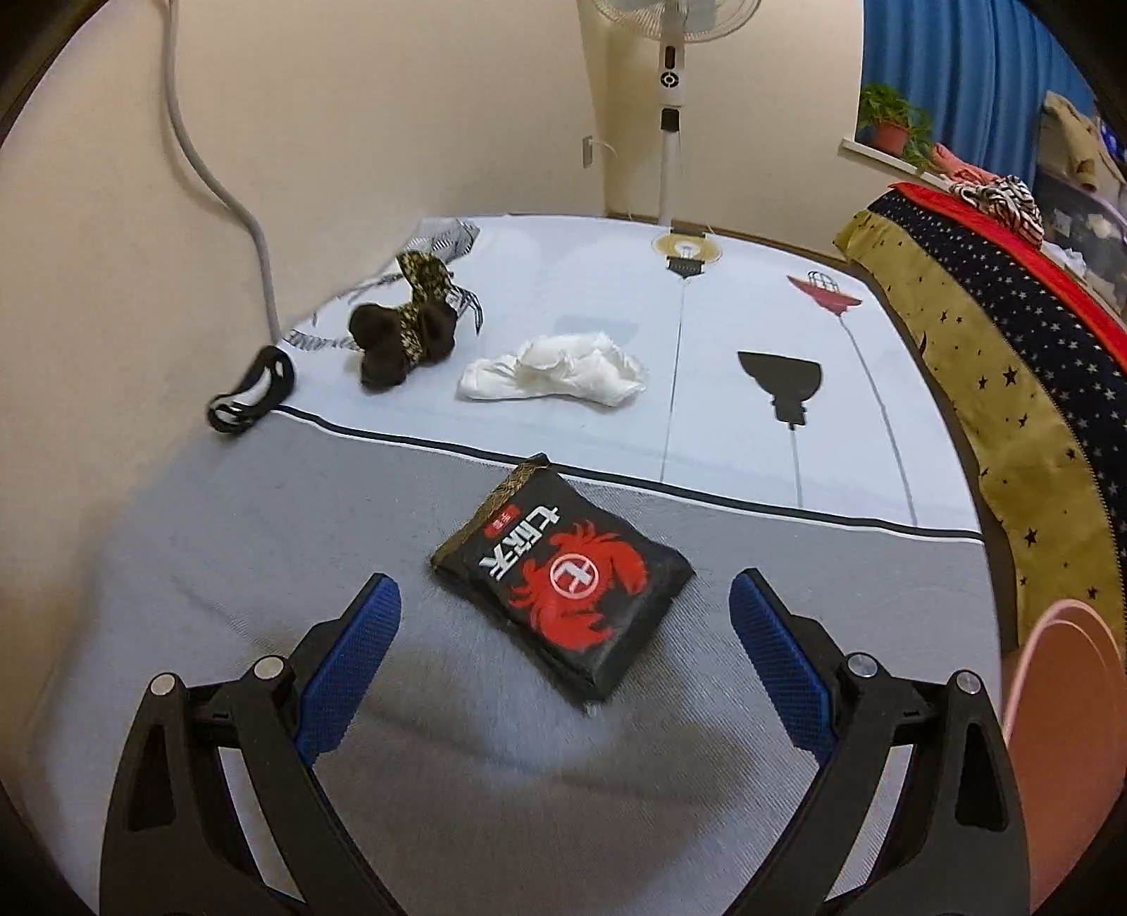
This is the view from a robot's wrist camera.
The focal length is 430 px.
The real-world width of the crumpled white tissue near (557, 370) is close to 3.2 centimeters.
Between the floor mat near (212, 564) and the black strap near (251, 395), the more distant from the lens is the black strap.
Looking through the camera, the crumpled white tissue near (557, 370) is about 21.4 centimeters away.
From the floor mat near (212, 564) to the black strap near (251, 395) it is 10.7 centimeters.
